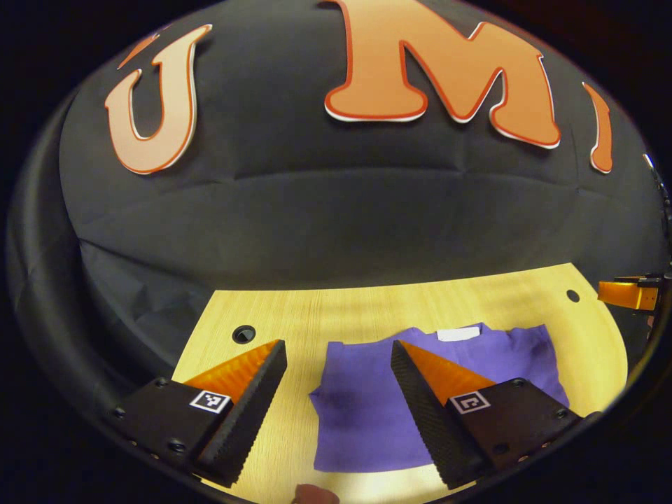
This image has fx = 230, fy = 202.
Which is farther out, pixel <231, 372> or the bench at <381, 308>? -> bench at <381, 308>
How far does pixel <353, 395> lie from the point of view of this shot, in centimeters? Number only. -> 28.9
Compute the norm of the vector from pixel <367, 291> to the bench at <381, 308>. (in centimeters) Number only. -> 5.6
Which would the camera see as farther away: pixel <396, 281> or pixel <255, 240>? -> pixel <396, 281>
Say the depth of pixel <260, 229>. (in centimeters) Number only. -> 36.6
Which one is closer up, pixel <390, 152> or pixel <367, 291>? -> pixel <390, 152>
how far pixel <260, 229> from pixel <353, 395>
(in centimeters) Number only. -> 35.2
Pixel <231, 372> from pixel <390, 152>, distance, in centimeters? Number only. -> 29.3
